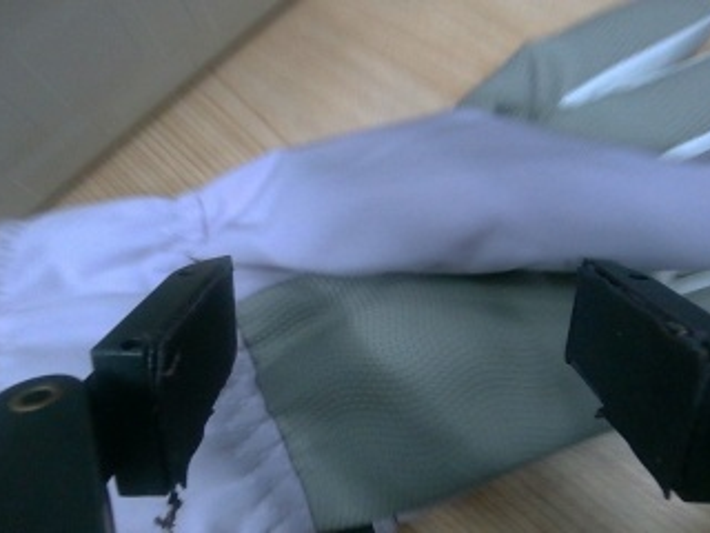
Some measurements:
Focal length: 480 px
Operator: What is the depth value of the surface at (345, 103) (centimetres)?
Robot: Maybe 16.6 centimetres.
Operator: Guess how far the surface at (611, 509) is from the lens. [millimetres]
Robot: Close to 120 millimetres.
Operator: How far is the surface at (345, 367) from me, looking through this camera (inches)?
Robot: Approximately 3.9 inches.
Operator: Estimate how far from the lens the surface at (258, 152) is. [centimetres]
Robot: Its depth is about 16.2 centimetres.
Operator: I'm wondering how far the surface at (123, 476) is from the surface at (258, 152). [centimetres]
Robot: Around 11.6 centimetres.
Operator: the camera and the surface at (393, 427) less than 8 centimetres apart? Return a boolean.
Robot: False
